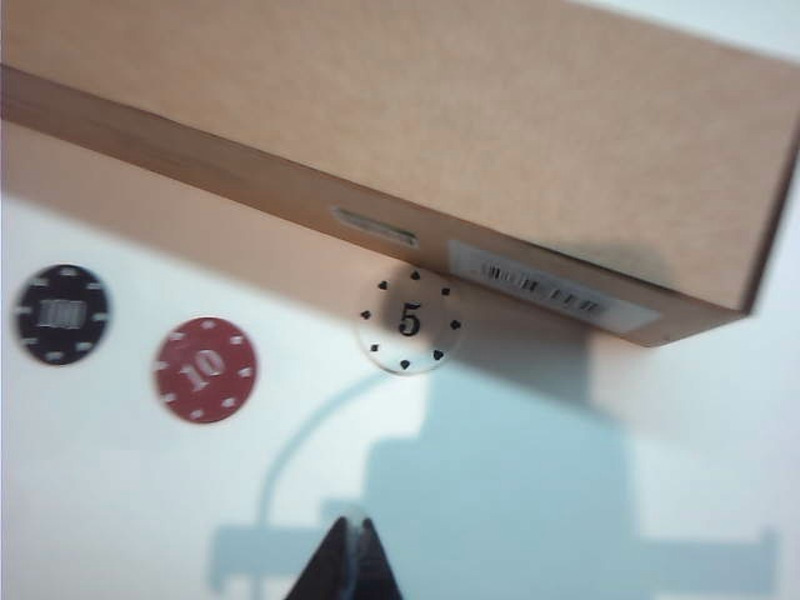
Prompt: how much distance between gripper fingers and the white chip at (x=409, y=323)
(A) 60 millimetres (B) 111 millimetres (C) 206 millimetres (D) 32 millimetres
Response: (B) 111 millimetres

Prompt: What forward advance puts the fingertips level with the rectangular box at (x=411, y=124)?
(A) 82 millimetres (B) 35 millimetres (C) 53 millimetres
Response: (A) 82 millimetres

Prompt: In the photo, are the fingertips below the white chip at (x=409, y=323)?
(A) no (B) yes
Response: (B) yes

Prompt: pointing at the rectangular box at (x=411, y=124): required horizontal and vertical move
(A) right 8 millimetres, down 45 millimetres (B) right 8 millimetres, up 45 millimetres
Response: (B) right 8 millimetres, up 45 millimetres

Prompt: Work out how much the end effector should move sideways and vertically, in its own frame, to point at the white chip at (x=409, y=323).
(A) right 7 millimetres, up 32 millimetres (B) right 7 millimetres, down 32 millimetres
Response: (B) right 7 millimetres, down 32 millimetres

